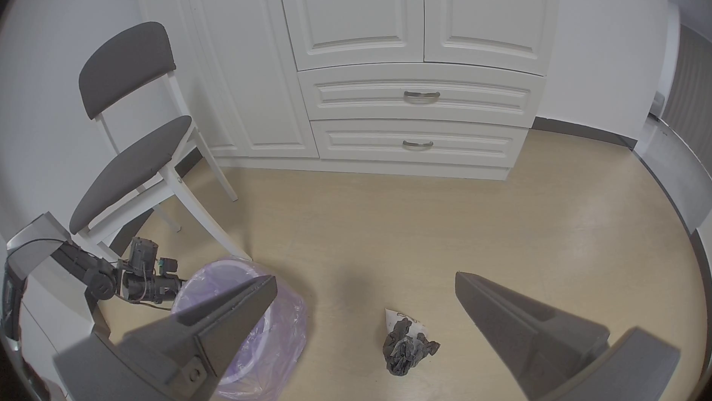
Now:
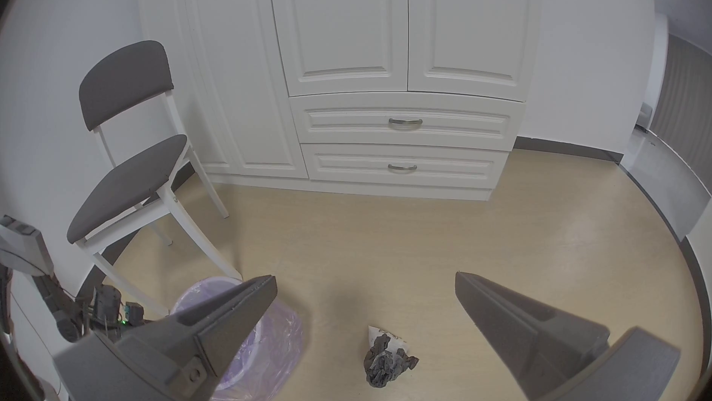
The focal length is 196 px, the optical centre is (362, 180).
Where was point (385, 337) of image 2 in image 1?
[406, 321]
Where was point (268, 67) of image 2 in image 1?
[275, 41]
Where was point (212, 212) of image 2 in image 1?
[221, 195]
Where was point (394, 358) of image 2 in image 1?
[415, 343]
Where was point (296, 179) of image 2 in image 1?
[306, 158]
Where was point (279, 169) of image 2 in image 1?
[288, 149]
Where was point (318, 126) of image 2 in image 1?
[328, 101]
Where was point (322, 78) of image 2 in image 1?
[332, 49]
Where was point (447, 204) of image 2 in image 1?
[463, 183]
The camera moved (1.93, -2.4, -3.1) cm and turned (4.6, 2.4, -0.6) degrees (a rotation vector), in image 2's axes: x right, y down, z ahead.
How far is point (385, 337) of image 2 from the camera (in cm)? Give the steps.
Same point in image 1: (406, 321)
Lens distortion: too large to triangulate
Depth ≈ 30.8 cm
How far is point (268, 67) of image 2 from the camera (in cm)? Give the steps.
Same point in image 1: (275, 41)
Lens distortion: too large to triangulate
Depth ≈ 57.3 cm
